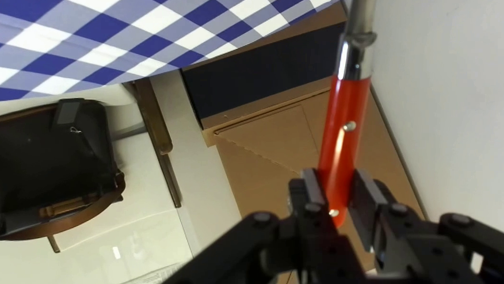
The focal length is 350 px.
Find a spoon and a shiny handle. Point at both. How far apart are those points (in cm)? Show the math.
Spoon: pixel (349, 94), depth: about 13.1 cm
Shiny handle: pixel (340, 146), depth: about 14.4 cm
Gap in the image plane: about 1.9 cm
Depth gap = 14.4 - 13.1 = 1.3 cm
Total distance = sqrt(gap in the image plane^2 + depth gap^2) = sqrt(1.9^2 + 1.3^2) = 2.3 cm
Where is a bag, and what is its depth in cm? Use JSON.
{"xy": [36, 156], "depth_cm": 96.4}
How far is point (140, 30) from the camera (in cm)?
40.7
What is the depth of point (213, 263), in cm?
9.6
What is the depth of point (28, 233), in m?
0.95
